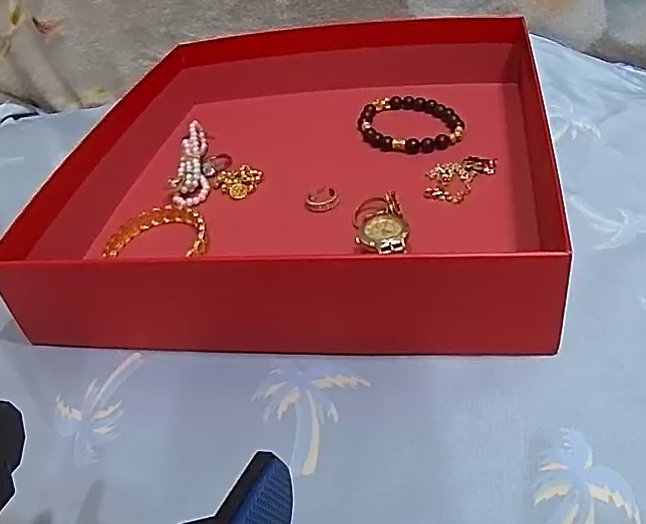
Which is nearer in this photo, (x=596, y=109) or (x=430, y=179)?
(x=430, y=179)

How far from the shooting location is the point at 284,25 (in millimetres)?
489

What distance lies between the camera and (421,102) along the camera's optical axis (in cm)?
37.5

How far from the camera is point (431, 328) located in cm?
21.7

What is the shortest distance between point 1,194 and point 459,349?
0.353 m

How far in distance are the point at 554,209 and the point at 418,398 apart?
87mm

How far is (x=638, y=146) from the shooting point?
321 millimetres

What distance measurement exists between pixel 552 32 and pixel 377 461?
37.6 centimetres

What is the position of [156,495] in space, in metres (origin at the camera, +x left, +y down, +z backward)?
(0.059, 0.075, -0.192)

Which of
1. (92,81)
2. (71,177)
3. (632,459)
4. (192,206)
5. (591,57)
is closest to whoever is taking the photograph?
(632,459)

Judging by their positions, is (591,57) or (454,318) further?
(591,57)

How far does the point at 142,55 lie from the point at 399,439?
46.0 centimetres

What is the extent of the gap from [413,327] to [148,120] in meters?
0.252

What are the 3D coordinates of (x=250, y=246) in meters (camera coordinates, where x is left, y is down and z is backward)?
(0.035, -0.007, -0.300)

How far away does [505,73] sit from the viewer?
1.268ft

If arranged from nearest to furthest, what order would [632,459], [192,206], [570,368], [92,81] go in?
[632,459] < [570,368] < [192,206] < [92,81]

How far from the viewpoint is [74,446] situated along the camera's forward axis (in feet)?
0.707

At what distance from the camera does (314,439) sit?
0.204 meters

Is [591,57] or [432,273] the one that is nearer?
[432,273]

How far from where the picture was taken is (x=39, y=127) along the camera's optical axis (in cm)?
49.0

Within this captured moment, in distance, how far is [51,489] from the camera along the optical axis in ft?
0.651

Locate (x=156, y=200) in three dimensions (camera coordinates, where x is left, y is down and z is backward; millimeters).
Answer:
(97, -35, -350)

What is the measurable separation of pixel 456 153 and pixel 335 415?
0.593ft
